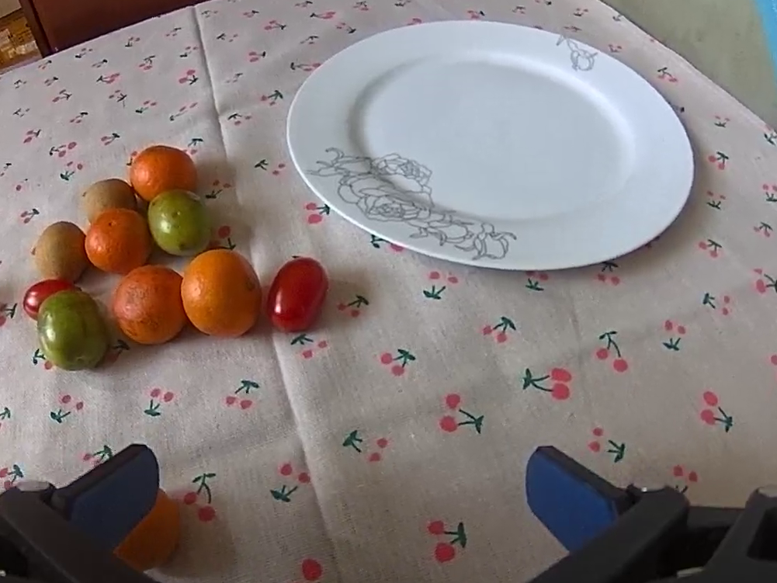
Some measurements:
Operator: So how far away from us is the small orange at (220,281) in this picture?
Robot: Close to 20.2 cm.
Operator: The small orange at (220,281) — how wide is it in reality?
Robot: 2.9 cm or so.
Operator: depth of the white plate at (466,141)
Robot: It's about 27.0 cm away.
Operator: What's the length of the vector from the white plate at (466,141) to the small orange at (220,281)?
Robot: Around 14.3 cm, point to point.
